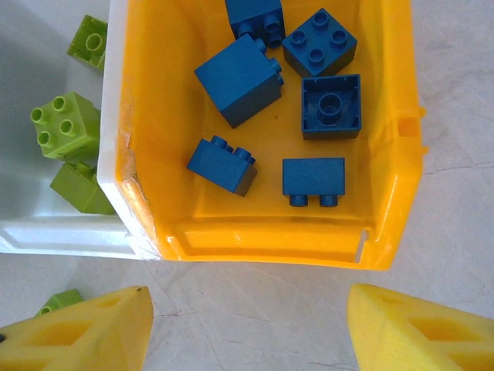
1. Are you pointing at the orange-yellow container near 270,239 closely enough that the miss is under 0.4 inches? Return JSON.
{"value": false}
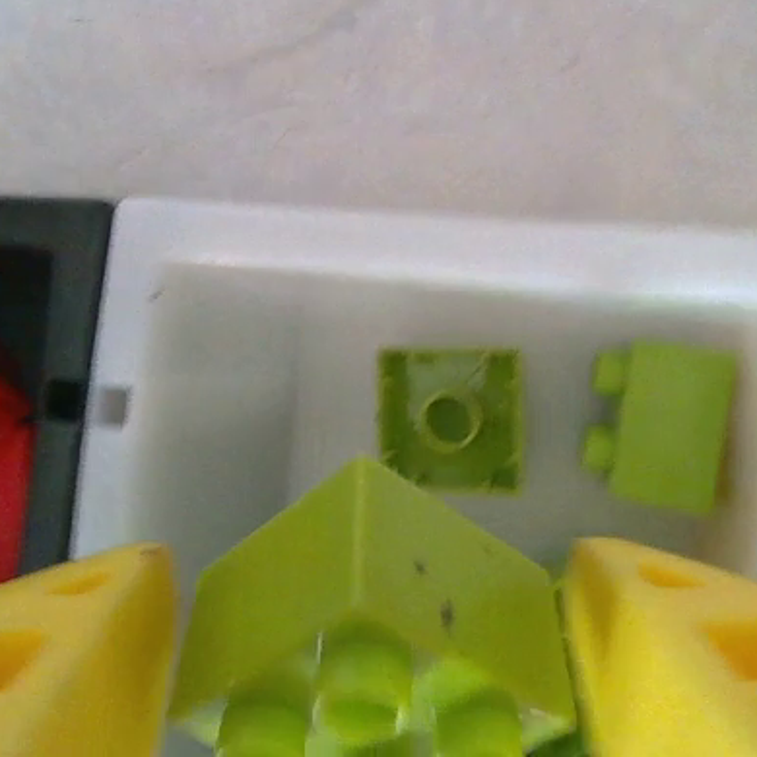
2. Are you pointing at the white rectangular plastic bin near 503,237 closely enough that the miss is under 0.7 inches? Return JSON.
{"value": false}
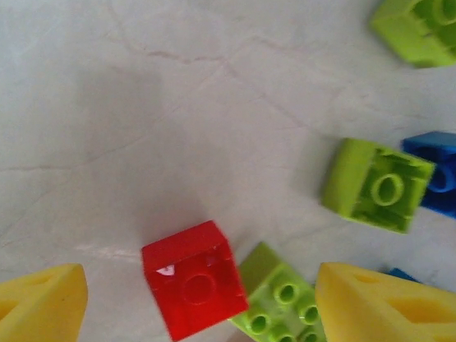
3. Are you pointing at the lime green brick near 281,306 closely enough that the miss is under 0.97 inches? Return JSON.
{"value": false}
